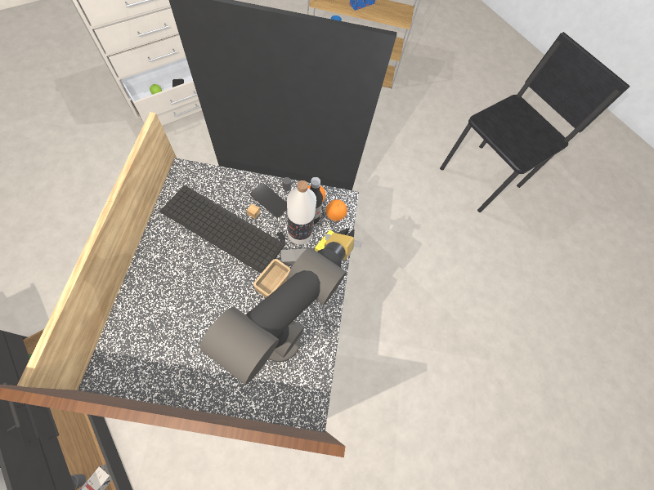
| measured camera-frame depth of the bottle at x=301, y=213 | 1.05 m |
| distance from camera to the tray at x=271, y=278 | 1.19 m |
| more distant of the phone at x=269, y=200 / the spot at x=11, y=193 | the spot at x=11, y=193 |
